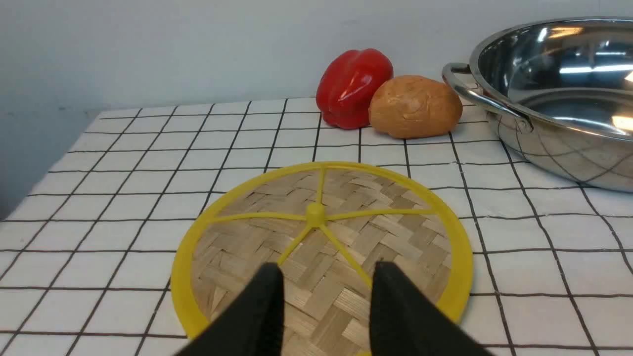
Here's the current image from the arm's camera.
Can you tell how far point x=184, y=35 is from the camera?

Close to 51.9 centimetres.

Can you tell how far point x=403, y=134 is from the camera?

Close to 44.9 centimetres.

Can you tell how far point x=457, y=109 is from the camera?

Close to 43.6 centimetres.

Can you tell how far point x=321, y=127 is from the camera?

Close to 50.3 centimetres.

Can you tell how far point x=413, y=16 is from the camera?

Close to 50.3 centimetres.

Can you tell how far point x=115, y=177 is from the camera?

Close to 44.7 centimetres.

